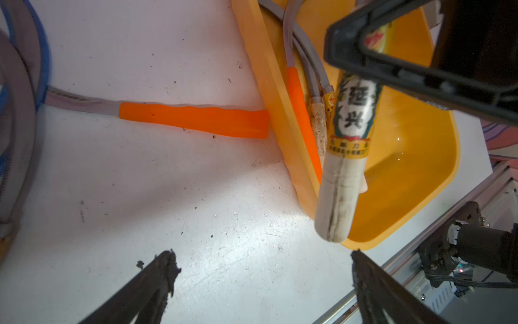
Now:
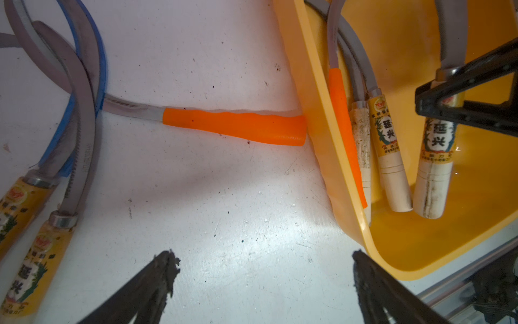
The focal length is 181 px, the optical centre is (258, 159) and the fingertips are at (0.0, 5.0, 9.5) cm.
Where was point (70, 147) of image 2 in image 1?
[3, 144]
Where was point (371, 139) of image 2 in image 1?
[327, 130]
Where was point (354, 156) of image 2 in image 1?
[314, 146]
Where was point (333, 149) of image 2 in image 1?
[293, 140]
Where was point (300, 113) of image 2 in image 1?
[262, 108]
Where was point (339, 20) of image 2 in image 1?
[294, 25]
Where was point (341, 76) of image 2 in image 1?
[298, 75]
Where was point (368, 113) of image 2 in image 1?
[324, 107]
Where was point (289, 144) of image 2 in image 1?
[254, 137]
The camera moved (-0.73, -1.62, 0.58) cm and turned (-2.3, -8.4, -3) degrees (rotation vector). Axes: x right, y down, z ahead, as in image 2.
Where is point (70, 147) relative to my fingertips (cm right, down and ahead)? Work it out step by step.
In image 1: (3, 144)
Lens distortion: small
Corrected for the turn = (3, 144) rotated by (2.3, 8.4, 3) degrees = (69, 129)
Parallax in y = 129 - 147 = -18 px
Pixels from centre = 129 - 159 = -30 px
Depth = (focal length × move down - pixels from centre × move ahead) / parallax = (181 × (-1.62) - (-30) × 0.58) / (-18) = (-293.22 - (-17.4)) / (-18) = -275.82 / (-18) = 15.3 cm
Right of the camera = (x - centre x) × depth / focal length = (70 - 258) × 15.3 / 181 = -15.9 cm
Down from the camera = (y - centre y) × depth / focal length = (147 - 159) × 15.3 / 181 = -1.0 cm
From the fingertips = (right, down, depth) - fingertips = (-15.9, -1.0, 15.3) - (0.0, 5.0, 9.5) = (-15.9, -6.0, 5.8) cm
Between the fingers? no
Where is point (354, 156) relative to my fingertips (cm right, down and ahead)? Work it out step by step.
In image 1: (314, 146)
Lens distortion: small, but non-square pixels can throw off triangulation
Depth by eye ≈ 19.4 cm
Right of the camera = (x - centre x) × depth / focal length = (354 - 258) × 19.4 / 181 = 10.3 cm
Down from the camera = (y - centre y) × depth / focal length = (156 - 159) × 19.4 / 181 = -0.3 cm
From the fingertips = (right, down, depth) - fingertips = (10.3, -0.3, 19.4) - (0.0, 5.0, 9.5) = (10.3, -5.3, 9.9) cm
Between the fingers? no
